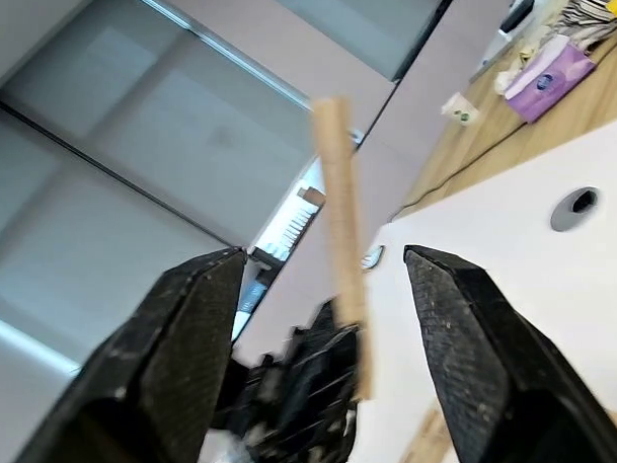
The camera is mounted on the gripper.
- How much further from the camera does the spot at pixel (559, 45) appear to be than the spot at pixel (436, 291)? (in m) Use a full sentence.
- Along the optical axis, the spot at pixel (559, 45) is offset behind the spot at pixel (436, 291) by 0.428 meters.
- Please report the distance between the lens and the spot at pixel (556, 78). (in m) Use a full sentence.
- In camera coordinates, the spot at pixel (556, 78) has a depth of 0.500 meters.
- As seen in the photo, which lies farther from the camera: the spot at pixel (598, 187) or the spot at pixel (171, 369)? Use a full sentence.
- Between the spot at pixel (171, 369) and the spot at pixel (598, 187), the one that lies farther from the camera is the spot at pixel (598, 187).
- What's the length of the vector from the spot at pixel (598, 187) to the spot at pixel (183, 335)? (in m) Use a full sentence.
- Between the spot at pixel (598, 187) and the spot at pixel (183, 335), the distance is 0.443 meters.
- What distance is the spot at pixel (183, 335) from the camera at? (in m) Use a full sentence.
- The spot at pixel (183, 335) sits 0.063 meters from the camera.
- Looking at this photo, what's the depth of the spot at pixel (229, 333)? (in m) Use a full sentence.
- In camera coordinates, the spot at pixel (229, 333) has a depth of 0.086 meters.
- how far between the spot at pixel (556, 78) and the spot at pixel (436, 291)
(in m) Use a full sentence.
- The distance of the spot at pixel (556, 78) from the spot at pixel (436, 291) is about 0.626 meters.
